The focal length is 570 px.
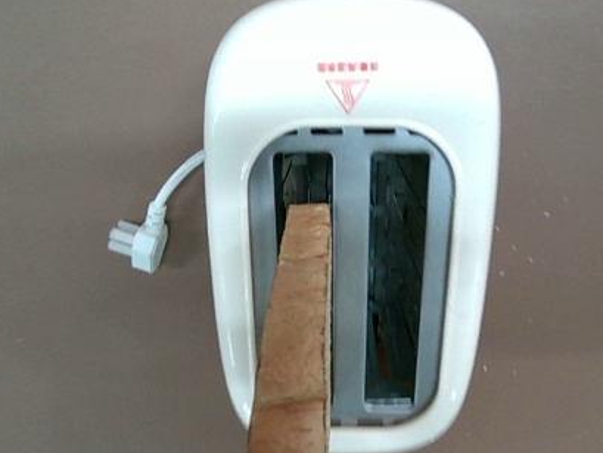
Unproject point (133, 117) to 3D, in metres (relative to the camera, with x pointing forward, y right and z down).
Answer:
(0.403, -0.114, -0.073)

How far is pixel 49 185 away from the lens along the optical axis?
42.1cm

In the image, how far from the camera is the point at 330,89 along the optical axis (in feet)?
0.76

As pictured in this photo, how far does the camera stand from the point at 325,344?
16.1cm

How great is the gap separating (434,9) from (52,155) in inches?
11.56

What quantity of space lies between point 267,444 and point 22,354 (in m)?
0.41

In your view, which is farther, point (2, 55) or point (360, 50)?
point (2, 55)

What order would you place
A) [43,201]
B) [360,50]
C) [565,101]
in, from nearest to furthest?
[360,50] → [565,101] → [43,201]

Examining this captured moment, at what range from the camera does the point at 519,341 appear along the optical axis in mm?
442

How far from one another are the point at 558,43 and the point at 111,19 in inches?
11.40

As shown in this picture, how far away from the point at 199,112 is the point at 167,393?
0.759ft

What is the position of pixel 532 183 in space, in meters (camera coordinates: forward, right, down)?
(0.404, 0.165, -0.030)

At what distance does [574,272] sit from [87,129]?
36.8cm

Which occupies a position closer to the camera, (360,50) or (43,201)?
(360,50)

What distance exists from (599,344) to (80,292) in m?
0.41

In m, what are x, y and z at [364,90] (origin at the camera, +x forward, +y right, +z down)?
(0.232, 0.025, -0.053)

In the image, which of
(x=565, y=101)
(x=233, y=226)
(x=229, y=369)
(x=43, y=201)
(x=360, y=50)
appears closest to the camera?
(x=360, y=50)

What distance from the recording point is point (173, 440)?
1.593 feet

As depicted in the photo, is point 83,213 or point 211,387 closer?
point 83,213

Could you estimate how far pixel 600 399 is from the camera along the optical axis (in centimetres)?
45.4

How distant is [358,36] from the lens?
22.7 cm

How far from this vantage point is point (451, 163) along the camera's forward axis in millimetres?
239

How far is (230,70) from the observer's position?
233 millimetres
